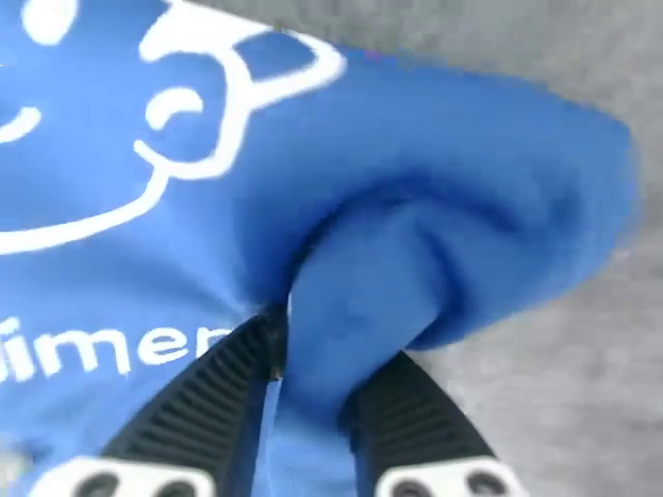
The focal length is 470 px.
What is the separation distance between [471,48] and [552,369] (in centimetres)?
10.1

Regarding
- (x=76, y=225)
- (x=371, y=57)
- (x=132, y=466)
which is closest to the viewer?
(x=132, y=466)

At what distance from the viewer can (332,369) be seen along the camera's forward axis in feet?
0.362

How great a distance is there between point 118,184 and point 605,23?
0.122 m

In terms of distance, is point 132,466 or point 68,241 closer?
point 132,466

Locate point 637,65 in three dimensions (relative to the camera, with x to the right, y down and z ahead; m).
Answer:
(0.069, -0.043, 0.108)

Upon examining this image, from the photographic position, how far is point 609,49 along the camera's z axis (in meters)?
0.107

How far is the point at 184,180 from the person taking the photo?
0.118m

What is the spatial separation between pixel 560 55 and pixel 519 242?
1.73 inches

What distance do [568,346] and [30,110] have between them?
16.1 centimetres

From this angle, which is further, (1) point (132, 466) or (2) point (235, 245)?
(2) point (235, 245)

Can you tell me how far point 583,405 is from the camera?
0.510 ft

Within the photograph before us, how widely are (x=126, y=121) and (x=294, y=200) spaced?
0.044 meters

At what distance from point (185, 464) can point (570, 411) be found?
130 millimetres

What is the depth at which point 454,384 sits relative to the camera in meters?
0.153

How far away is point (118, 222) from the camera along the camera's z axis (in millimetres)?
124

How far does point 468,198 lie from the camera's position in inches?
4.39

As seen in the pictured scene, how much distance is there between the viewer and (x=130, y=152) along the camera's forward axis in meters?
0.116

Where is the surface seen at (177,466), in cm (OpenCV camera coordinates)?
(-2.7, 3.6, 7.8)

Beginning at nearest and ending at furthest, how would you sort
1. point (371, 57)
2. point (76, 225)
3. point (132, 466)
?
point (132, 466) < point (371, 57) < point (76, 225)

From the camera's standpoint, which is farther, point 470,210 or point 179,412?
point 470,210

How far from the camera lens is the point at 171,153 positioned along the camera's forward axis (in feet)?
0.378

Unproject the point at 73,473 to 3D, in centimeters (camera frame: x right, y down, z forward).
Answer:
(-4.1, 3.4, 7.1)
